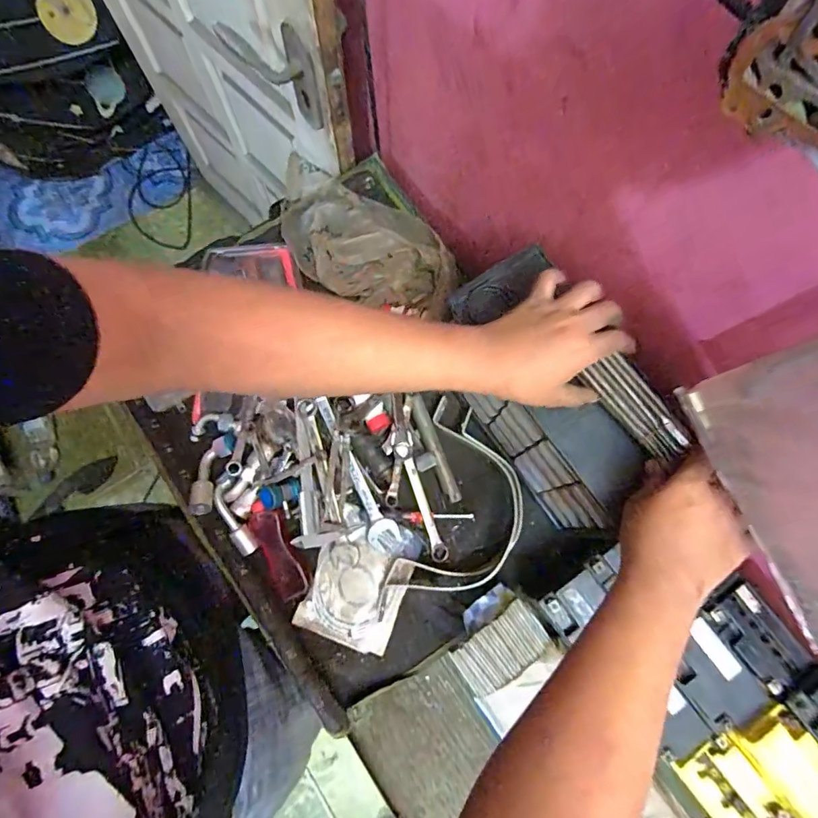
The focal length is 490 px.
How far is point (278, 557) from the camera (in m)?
0.631
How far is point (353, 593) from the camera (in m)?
0.621
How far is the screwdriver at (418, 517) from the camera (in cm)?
66.3
